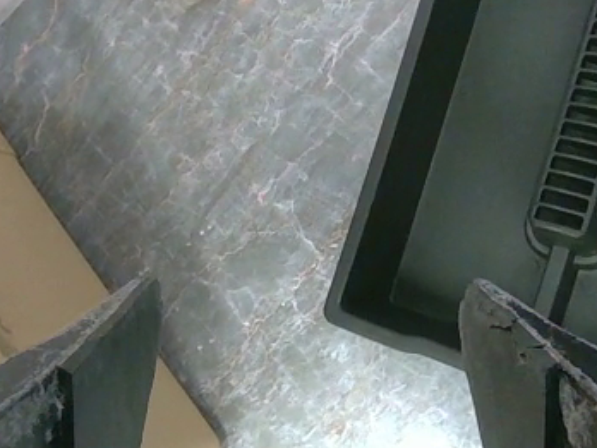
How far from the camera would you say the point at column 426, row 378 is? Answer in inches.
14.8 in
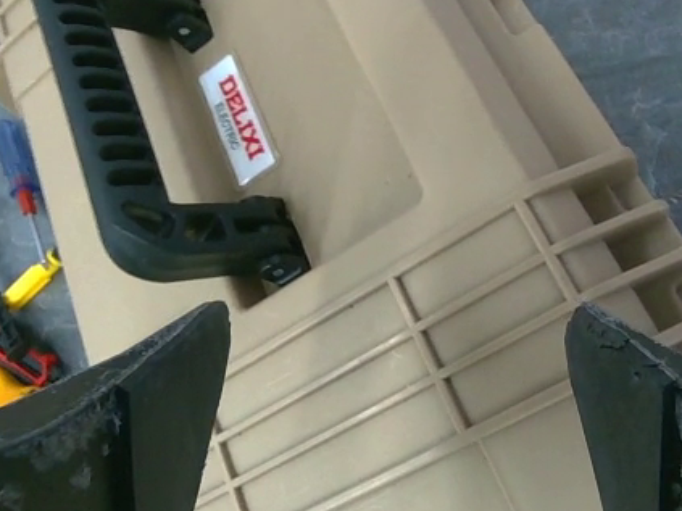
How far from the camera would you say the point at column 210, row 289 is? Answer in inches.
9.5 in
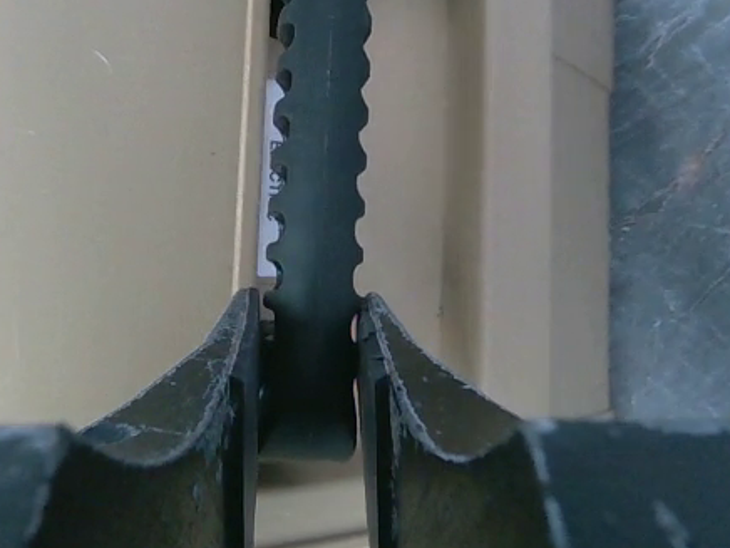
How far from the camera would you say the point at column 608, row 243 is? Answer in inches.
16.9 in
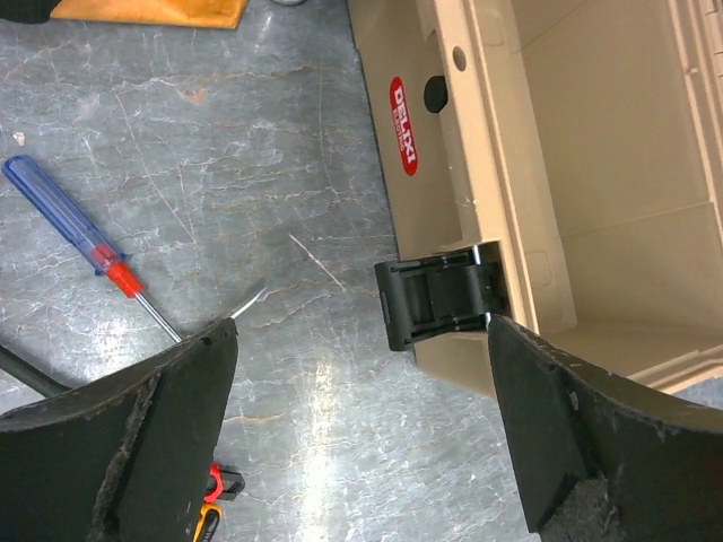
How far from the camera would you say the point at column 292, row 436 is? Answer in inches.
14.2 in
